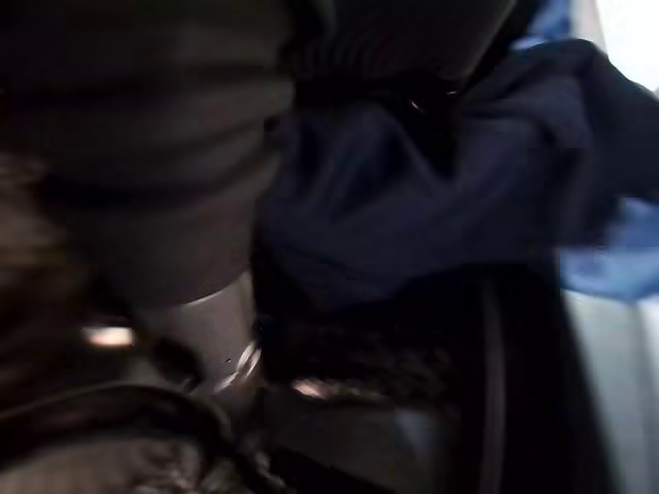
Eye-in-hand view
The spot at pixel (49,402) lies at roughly 13 centimeters from the camera.
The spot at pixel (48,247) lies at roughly 12 centimeters from the camera.
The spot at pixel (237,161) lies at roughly 7 centimeters from the camera.
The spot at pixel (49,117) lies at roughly 7 centimeters from the camera.
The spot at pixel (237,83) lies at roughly 6 centimeters from the camera.
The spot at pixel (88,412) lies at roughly 13 centimeters from the camera.
